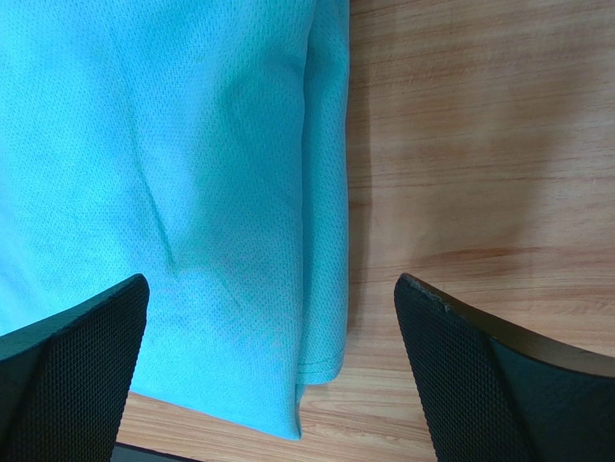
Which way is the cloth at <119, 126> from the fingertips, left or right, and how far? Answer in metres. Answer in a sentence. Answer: Centering the tool tip on the cloth at <119, 126> calls for a sideways translation of 0.055 metres to the left.
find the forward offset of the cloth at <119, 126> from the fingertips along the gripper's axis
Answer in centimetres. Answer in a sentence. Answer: Only counting the approach direction, the cloth at <119, 126> is forward of the fingertip plane by 3.9 centimetres.
